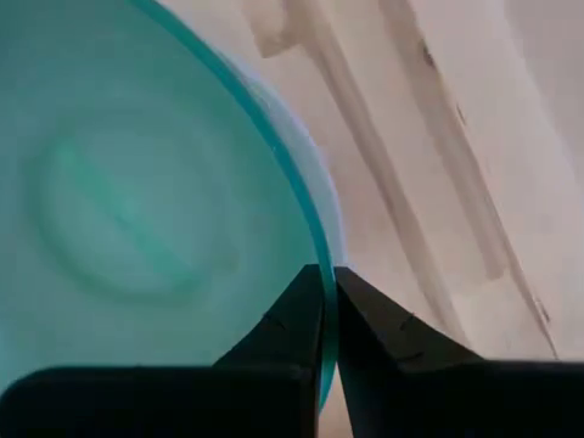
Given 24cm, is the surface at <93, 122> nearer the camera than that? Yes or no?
Yes
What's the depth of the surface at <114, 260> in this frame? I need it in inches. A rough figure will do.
6
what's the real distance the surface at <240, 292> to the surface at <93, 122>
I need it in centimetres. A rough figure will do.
8
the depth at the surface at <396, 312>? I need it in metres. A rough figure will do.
0.08
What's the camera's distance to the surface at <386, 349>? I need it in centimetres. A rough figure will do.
6
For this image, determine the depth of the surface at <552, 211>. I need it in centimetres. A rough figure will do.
22
